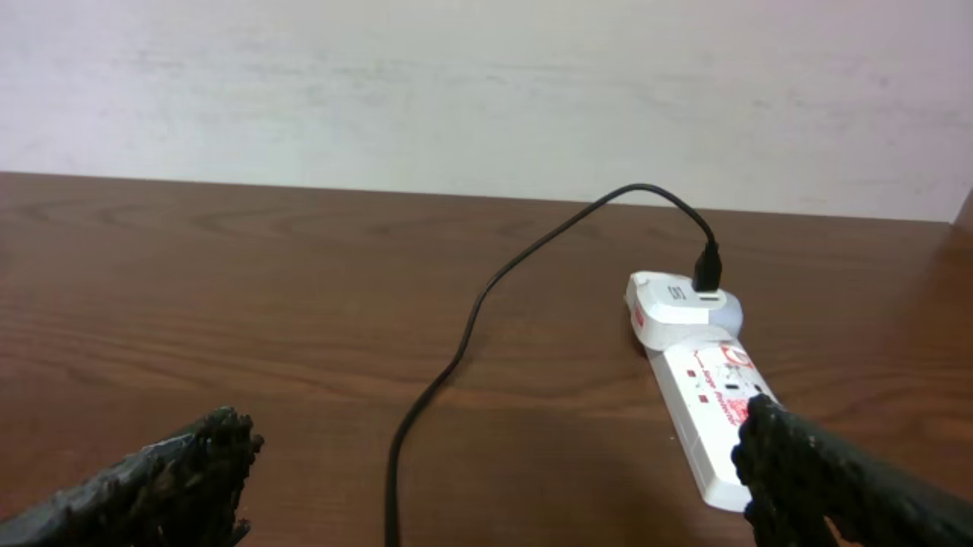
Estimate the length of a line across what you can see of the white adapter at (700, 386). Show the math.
Real size ~ 6.3 cm
Opposite edges: (666, 401), (753, 365)
Size in the image = sqrt((753 - 666)**2 + (401 - 365)**2) = 94 px
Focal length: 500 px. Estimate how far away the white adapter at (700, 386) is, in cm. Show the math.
Depth = focal length * real size / size in the image = 500 * 6.3 / 94 = 33.5 cm
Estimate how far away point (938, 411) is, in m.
0.333
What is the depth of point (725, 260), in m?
0.506
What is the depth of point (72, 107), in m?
0.583
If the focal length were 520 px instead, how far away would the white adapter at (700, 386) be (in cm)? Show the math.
Depth = focal length * real size / size in the image = 520 * 6.3 / 94 = 34.9 cm
